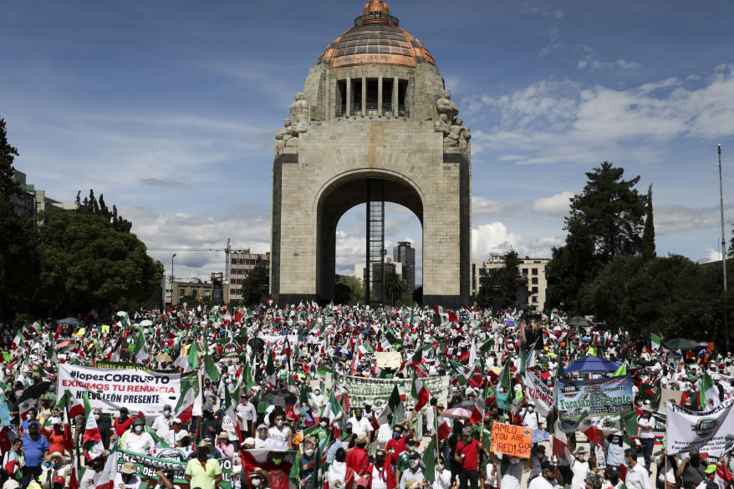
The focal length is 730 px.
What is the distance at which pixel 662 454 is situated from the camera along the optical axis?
10.4 meters

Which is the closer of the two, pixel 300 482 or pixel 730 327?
pixel 300 482

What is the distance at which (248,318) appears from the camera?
34.9 m

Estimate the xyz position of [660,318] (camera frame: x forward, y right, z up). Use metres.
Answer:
(34.27, 13.73, -3.48)

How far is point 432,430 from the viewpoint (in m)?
12.9

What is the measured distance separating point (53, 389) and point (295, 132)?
38553 millimetres

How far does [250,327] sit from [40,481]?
57.2ft

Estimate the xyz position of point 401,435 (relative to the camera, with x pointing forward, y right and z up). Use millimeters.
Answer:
(11016, 521, -2859)

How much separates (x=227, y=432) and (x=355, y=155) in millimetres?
41938

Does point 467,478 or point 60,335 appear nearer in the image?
point 467,478

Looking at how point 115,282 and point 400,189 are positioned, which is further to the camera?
point 400,189

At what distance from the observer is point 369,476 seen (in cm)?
956

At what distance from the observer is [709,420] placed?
9622 millimetres

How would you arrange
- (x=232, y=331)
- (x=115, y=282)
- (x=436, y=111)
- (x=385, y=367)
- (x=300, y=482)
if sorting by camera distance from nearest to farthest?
1. (x=300, y=482)
2. (x=385, y=367)
3. (x=232, y=331)
4. (x=115, y=282)
5. (x=436, y=111)

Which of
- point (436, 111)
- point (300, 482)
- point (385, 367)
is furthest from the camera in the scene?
point (436, 111)

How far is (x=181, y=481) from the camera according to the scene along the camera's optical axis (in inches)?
355

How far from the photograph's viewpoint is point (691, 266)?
3677 cm

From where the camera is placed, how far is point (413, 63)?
2205 inches

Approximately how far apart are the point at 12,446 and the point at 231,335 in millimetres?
13949

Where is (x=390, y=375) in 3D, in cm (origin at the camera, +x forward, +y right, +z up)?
(1749, 57, -312)

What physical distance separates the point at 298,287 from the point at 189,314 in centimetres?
1382

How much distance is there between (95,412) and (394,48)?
47.7 meters

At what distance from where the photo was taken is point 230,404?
12905 millimetres
